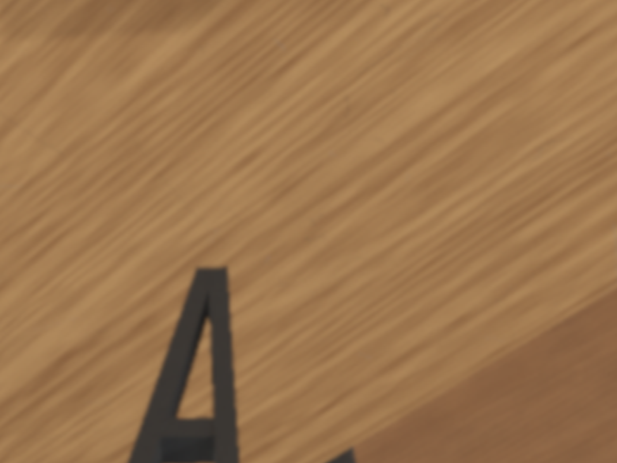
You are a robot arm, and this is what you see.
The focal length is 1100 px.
Tell me the distance from the camera to the surface at <271, 143>. [m] -> 0.296
What is the distance between the surface at <563, 262> and the surface at <271, 143>, measured point to point? [m] -> 0.102
Estimate the true distance between the surface at <392, 447> and the surface at <105, 13>. [m] -> 1.515
What depth does the camera see the surface at <105, 13> at? [m] -> 0.261
what depth is the surface at <584, 193> at
[m] -> 0.323
nearer the camera? the surface at <392, 447> or the surface at <563, 262> -> surface at <563, 262>
